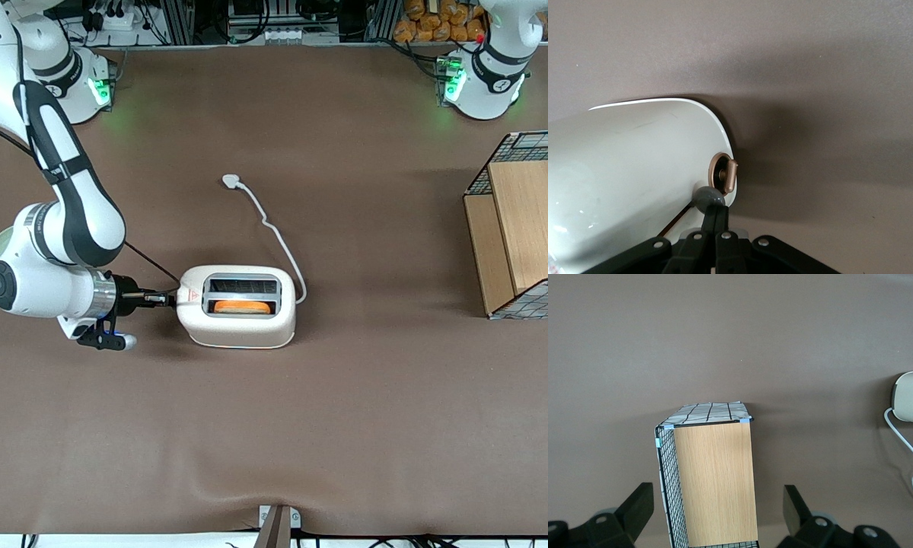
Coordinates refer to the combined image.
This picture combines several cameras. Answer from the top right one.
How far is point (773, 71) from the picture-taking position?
191 millimetres

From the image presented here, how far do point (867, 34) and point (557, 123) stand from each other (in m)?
0.225

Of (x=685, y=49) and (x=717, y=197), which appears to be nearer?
(x=717, y=197)

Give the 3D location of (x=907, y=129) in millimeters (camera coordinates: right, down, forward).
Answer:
(132, -5, 164)

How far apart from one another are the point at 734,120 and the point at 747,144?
0.094 feet

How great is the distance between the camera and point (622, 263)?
0.090m

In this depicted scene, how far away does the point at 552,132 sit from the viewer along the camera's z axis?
0.447 ft

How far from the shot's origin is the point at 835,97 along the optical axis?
6.99 inches

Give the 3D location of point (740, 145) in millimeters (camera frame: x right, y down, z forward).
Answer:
(11, 9, 233)

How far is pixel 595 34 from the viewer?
0.864 feet

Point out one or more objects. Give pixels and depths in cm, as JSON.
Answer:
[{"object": "copper-coloured dial", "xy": [724, 173], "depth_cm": 19.3}, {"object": "small grey button", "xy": [709, 197], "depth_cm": 15.5}]

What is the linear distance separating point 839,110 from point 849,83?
0.072ft

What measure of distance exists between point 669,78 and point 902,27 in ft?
0.662

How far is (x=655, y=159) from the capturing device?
0.145 m

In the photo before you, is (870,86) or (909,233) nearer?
(870,86)

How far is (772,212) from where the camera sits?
0.816ft

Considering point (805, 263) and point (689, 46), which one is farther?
point (689, 46)

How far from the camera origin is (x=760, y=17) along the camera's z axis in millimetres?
179
